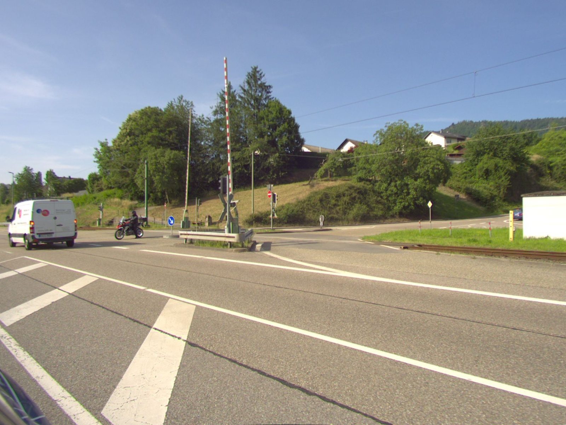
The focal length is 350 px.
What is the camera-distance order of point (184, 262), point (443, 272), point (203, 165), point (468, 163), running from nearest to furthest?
1. point (443, 272)
2. point (184, 262)
3. point (203, 165)
4. point (468, 163)

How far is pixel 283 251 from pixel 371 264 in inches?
172

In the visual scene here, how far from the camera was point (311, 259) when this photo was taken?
10761 millimetres

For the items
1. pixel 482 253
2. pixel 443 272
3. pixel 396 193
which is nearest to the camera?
pixel 443 272

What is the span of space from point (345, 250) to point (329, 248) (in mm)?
1212

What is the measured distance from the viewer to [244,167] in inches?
2643

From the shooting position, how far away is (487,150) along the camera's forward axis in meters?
70.6

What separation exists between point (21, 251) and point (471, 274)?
1740 centimetres

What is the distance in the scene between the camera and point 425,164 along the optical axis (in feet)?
165

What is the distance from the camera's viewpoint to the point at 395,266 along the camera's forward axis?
909 cm

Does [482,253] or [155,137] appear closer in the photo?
[482,253]

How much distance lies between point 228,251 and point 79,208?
8.33 meters

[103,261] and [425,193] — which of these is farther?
[425,193]

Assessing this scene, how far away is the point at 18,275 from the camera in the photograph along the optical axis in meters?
8.95

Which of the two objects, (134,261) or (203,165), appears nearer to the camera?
(134,261)

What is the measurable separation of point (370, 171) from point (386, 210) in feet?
21.5

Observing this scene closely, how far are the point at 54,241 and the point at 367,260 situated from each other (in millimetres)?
13560

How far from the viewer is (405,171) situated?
52.3m

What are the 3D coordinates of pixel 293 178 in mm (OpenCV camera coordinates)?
(1948, -5858, 62003)

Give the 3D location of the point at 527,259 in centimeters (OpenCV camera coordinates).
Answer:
(753, 140, 1074)

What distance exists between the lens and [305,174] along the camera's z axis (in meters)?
63.4

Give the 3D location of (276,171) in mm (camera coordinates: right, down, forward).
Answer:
(-1097, -7134, 63645)

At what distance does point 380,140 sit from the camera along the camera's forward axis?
54.8 meters
